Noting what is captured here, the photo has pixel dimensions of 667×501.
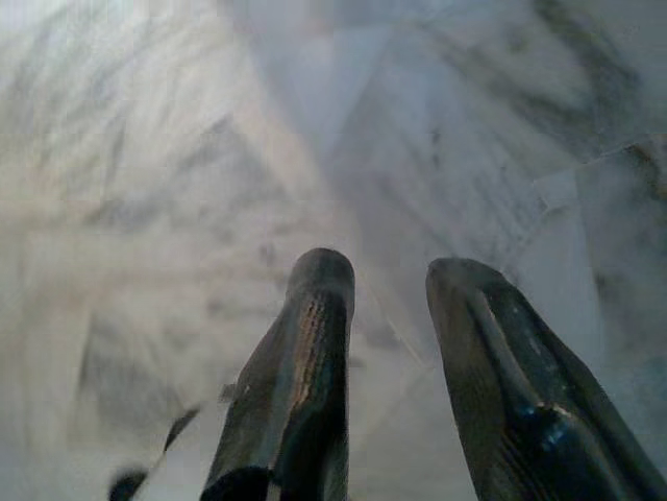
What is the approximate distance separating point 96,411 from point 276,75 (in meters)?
0.584

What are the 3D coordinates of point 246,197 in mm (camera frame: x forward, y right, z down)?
(651, -135, -74)

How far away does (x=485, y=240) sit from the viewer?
2.116 feet

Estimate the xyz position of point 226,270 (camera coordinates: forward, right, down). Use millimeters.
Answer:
(641, -163, 38)

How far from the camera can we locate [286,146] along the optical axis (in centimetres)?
65.8

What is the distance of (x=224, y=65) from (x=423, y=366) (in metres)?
0.560

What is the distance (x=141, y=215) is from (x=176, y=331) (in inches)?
7.32

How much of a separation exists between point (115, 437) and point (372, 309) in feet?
1.410

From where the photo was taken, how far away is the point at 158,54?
0.675 metres

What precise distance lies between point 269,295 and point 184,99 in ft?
1.107

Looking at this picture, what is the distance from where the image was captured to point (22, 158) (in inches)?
26.09

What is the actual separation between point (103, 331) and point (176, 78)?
409mm

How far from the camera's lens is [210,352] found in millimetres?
634

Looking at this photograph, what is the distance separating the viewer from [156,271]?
0.643 meters

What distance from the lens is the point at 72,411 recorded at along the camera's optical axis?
63.2cm

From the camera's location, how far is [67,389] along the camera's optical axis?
63.4 centimetres

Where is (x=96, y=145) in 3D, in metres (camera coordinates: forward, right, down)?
(0.662, -0.374, -0.157)

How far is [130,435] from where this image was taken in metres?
0.629
